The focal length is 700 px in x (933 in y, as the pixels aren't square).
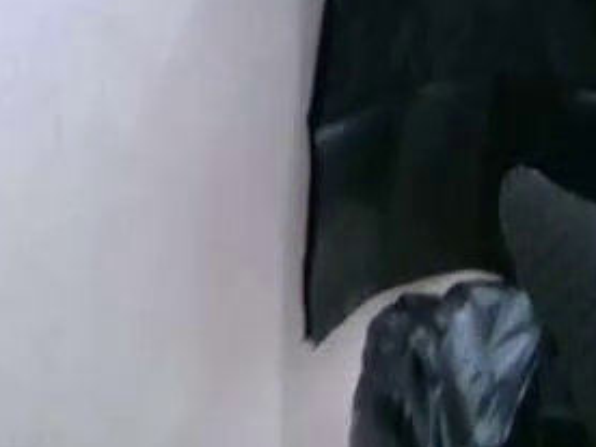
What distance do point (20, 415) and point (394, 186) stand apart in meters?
0.300

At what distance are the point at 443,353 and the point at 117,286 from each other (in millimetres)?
230

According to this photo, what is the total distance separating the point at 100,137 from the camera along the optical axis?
45.0 centimetres

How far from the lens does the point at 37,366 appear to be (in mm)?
492

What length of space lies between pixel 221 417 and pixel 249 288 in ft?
0.291

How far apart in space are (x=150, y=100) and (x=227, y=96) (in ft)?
0.170

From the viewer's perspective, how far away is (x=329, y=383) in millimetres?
562

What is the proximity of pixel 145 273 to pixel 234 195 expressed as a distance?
76mm

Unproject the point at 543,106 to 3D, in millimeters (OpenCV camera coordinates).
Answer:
(160, -59, 503)

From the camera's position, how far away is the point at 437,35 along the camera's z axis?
1.536 ft

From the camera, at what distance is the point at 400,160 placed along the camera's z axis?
489 mm

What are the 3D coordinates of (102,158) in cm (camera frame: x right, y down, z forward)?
(-13.1, -3.2, 45.4)

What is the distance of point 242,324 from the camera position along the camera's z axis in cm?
52.7

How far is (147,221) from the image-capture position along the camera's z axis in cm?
47.8

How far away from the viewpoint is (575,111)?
49.7 cm

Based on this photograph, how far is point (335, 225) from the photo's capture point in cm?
45.0

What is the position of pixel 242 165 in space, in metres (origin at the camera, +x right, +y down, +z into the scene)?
(-0.039, -0.030, 0.483)

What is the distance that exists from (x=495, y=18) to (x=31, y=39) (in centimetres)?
29.9

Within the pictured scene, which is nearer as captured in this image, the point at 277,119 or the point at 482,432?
the point at 482,432

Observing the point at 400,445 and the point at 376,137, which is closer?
the point at 400,445

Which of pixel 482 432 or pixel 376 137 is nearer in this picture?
pixel 482 432
